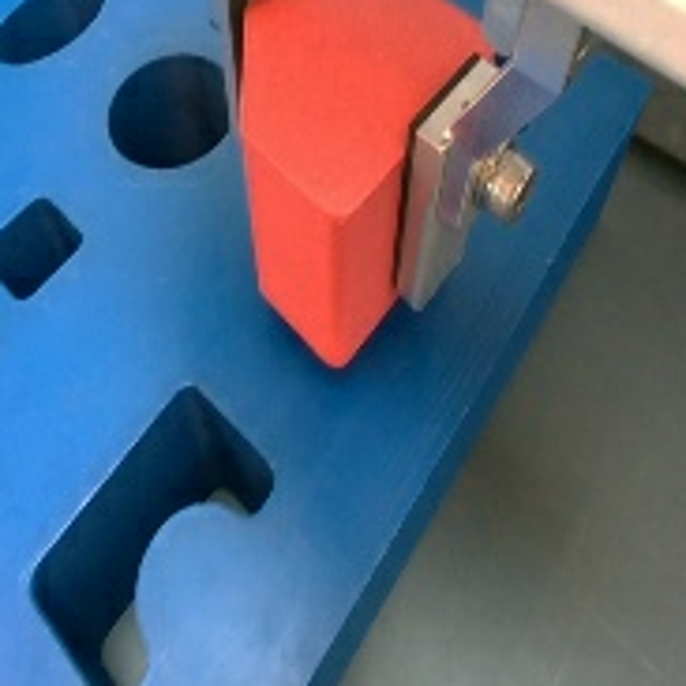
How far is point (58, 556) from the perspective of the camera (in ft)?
0.430

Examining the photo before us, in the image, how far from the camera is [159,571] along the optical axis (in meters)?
0.126

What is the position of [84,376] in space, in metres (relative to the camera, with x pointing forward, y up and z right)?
(0.146, -0.006, -0.066)

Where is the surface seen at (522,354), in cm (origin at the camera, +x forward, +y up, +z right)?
(20.5, -0.3, 6.1)

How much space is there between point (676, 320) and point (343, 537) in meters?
0.152

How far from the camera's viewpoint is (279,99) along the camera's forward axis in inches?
4.52

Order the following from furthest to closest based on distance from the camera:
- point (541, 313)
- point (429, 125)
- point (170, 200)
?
point (541, 313) → point (170, 200) → point (429, 125)

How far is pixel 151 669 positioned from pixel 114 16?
6.85 inches

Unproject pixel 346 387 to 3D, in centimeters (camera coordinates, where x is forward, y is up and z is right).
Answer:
(14.6, -0.8, 0.1)

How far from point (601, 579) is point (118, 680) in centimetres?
14.0

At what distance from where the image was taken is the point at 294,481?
0.136m

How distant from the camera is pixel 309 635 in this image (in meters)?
0.122

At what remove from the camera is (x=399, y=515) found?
5.24 inches

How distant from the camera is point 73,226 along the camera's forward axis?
0.550 ft

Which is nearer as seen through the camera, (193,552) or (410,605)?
(193,552)

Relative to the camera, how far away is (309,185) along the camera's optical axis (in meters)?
0.106

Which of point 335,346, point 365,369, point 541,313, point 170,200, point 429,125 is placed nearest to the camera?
point 429,125

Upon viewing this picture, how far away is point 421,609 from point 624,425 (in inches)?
3.28

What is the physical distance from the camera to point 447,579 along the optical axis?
0.579 feet

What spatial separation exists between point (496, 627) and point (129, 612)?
0.105 m

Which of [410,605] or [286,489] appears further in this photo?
[410,605]

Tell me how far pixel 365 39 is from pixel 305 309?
0.045 m

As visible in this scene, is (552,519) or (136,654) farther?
(552,519)
